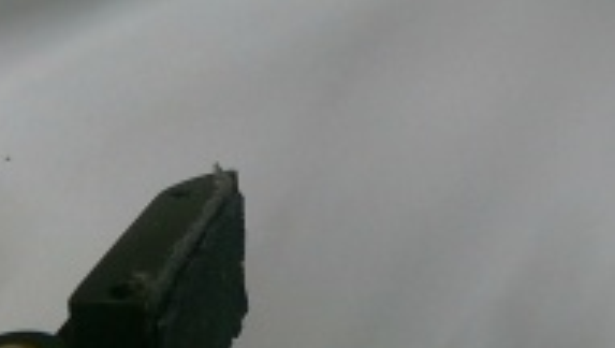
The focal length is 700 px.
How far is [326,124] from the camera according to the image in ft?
0.633

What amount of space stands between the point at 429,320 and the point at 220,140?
7.7 centimetres

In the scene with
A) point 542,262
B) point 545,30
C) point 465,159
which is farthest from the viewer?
point 545,30

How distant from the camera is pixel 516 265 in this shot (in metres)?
0.161

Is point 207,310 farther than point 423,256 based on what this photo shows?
No

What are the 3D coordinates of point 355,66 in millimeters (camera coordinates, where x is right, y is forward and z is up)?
(15, 205, 32)

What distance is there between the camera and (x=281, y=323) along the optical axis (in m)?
0.161

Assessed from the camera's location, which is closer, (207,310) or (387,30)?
(207,310)

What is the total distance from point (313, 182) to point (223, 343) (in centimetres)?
9.3

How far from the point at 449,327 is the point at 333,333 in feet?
0.085

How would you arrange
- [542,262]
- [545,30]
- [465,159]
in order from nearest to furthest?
[542,262]
[465,159]
[545,30]

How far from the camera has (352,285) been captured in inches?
6.45

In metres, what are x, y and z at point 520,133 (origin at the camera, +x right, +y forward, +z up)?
(0.057, 0.182, 0.011)

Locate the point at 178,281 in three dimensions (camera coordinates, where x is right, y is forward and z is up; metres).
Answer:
(-0.014, 0.077, -0.012)

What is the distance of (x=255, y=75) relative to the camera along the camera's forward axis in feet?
0.680

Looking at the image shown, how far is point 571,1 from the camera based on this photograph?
0.209 metres

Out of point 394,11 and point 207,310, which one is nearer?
point 207,310

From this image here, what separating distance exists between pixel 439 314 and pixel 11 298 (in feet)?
0.332

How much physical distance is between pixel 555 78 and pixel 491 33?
0.99 inches

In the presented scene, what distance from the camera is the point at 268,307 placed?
0.164 m

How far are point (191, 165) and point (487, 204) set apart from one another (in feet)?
0.258

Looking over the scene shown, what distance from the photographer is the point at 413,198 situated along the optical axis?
17.5 cm

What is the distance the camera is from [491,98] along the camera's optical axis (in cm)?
19.1
